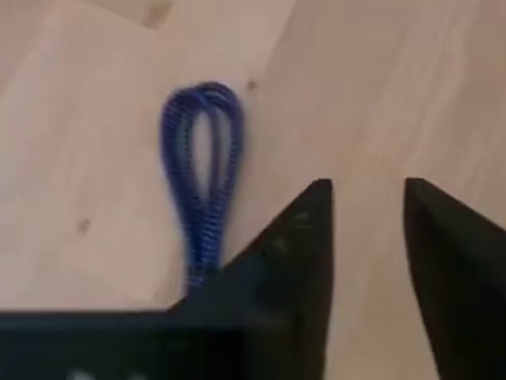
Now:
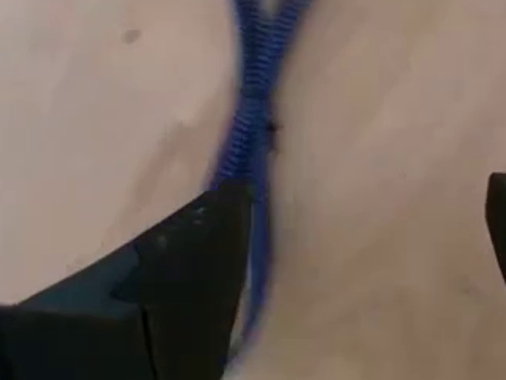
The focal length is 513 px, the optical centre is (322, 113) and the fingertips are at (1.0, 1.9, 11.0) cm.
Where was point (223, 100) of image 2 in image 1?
[176, 279]
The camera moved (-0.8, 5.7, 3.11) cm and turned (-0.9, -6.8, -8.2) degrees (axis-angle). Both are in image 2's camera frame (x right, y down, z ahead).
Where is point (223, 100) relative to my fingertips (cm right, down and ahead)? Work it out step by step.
Match in image 1: (176, 279)
Lens distortion: small
With the camera's turn undone = (176, 279) rotated by (0.9, 6.8, 8.2) degrees = (220, 248)
Shift in y = 248 - 100 = 148 px
Pixels from centre = 248 - 113 = 135 px
Depth = (focal length * move down - pixels from centre * move ahead) / shift = (513 * 5.7 - 135 * 3.11) / 148 = (2924.1 - 419.85) / 148 = 2504.25 / 148 = 16.9 cm
Right of the camera = (x - centre x) * depth / focal length = (223 - 322) * 16.9 / 513 = -3.3 cm
Down from the camera = (y - centre y) * depth / focal length = (100 - 113) * 16.9 / 513 = -0.4 cm
Offset = (right, down, depth) - fingertips = (-3.3, -0.4, 16.9) - (1.0, 1.9, 11.0) = (-4.3, -2.3, 5.9) cm
Would closing now pinch that exact spot? no
